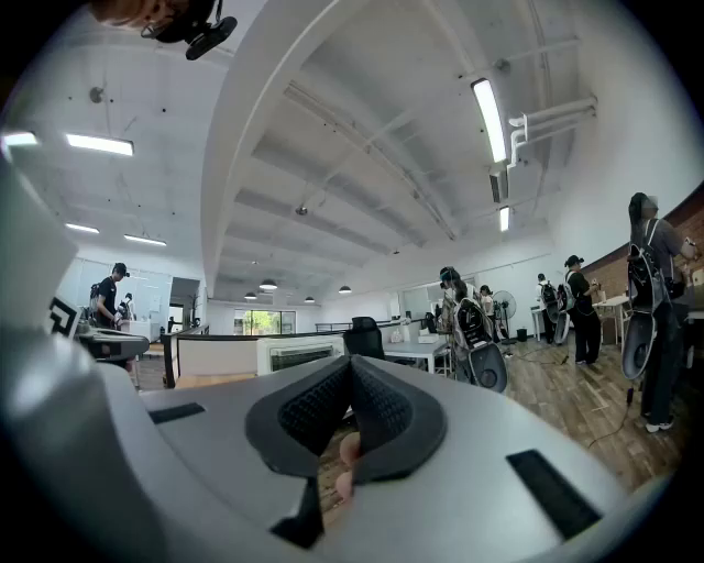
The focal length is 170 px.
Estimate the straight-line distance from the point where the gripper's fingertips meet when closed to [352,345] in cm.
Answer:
164.9

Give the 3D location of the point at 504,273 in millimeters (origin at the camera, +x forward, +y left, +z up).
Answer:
(3510, -3968, 108)

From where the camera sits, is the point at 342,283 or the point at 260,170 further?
the point at 342,283

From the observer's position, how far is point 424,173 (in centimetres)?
237.4

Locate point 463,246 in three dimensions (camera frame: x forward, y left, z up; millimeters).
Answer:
(4343, -3229, 898)

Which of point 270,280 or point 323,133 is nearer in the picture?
point 323,133

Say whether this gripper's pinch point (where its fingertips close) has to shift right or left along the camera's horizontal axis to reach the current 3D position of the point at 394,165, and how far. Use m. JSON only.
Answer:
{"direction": "right", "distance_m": 0.602}

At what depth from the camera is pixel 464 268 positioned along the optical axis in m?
4.264

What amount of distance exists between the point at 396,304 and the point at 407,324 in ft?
10.928

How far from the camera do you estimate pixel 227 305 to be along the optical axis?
15.107ft

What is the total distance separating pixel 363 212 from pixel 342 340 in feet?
10.117

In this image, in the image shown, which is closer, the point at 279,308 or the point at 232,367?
the point at 232,367

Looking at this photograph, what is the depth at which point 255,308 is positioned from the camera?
5.021m

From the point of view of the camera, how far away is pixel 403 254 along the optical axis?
5.559 metres

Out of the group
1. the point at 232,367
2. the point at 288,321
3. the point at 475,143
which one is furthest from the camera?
the point at 288,321

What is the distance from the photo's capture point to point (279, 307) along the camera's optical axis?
211.56 inches

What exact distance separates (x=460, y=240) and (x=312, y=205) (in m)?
4.218

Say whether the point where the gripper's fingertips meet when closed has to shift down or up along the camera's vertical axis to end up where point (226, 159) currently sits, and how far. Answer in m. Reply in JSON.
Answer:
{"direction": "up", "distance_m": 0.835}

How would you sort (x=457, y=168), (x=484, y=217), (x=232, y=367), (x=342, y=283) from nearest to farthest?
(x=232, y=367) → (x=457, y=168) → (x=484, y=217) → (x=342, y=283)

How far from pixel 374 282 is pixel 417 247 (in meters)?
1.935

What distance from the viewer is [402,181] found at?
2.535 metres

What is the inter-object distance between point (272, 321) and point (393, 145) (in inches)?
225.74

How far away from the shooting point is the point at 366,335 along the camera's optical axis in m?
1.785

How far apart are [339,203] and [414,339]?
2.974m

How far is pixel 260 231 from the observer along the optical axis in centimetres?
398.3

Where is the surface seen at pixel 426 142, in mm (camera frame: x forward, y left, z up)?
(1850, -1017, 1898)

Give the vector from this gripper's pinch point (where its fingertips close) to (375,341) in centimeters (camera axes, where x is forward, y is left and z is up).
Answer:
(170.6, -25.5, -67.6)
